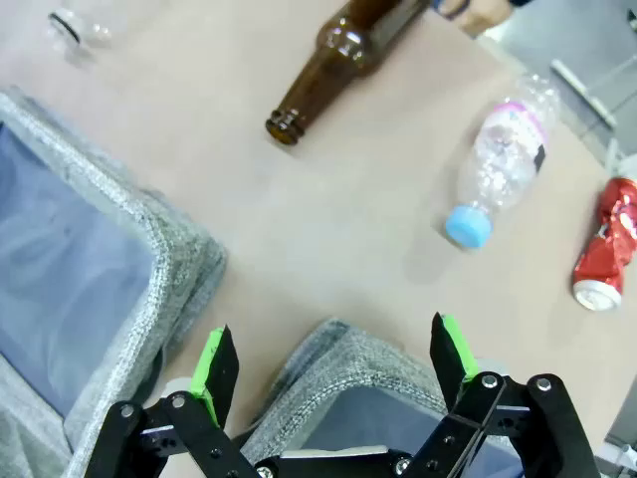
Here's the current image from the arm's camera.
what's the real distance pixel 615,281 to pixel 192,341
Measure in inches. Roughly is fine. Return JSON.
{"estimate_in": 14}
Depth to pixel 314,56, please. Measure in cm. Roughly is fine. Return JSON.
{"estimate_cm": 23}
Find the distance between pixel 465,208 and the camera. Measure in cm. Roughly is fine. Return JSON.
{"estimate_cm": 24}
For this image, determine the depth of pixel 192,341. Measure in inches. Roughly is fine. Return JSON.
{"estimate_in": 9}
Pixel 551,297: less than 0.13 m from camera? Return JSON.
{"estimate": false}
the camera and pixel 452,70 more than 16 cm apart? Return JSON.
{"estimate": true}
